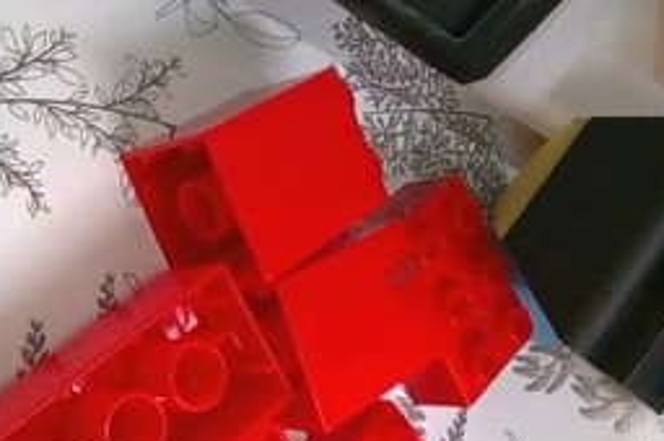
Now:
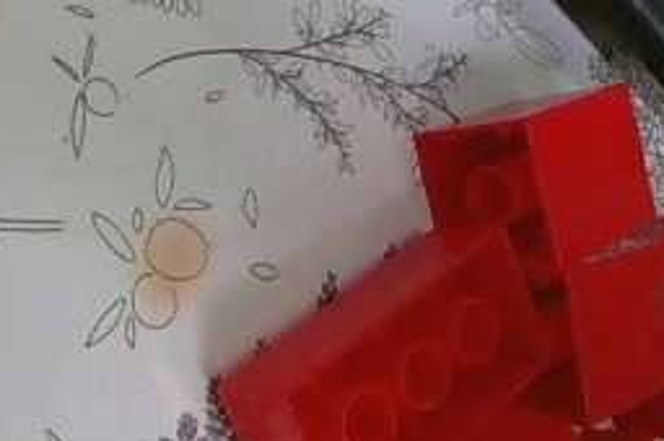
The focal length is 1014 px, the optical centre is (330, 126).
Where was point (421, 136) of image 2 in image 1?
[128, 156]
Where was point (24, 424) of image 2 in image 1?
out of view
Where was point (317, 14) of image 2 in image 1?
out of view
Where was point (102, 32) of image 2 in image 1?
out of view
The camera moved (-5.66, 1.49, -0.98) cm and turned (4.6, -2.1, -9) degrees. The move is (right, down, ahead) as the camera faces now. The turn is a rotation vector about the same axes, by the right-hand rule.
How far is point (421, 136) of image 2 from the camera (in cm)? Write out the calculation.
Same point in image 1: (128, 156)
Lens distortion: small
Without the rotation = (128, 156) rotated by (-4.6, 2.1, 9) degrees = (157, 208)
Shift in x = 157 − 421 = -264 px
Pixels from centre = 157 − 330 = -173 px
Depth = (focal length × move right − pixels from centre × move ahead) ÷ shift = (1014 × (-5.66) − (-173) × (-0.98)) ÷ (-264) = (-5739.24 − 169.54) ÷ (-264) = -5908.78 ÷ (-264) = 22.4 cm
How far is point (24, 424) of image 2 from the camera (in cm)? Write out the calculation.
Same point in image 1: out of view, so can't triangulate
Depth by eye ≈ 15.9 cm
